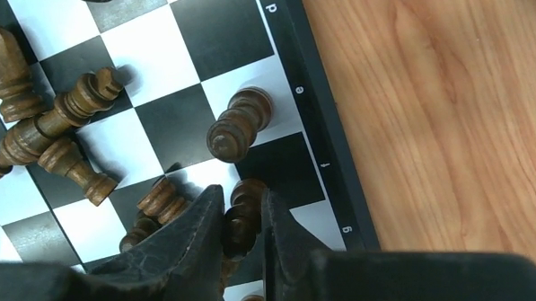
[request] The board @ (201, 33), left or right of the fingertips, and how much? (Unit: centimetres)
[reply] 1.6 cm left
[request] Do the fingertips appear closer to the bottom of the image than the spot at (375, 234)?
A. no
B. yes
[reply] A
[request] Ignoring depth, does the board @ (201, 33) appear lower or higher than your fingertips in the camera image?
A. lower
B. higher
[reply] B
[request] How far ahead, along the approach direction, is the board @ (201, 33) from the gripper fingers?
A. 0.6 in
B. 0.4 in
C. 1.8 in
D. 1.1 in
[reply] C
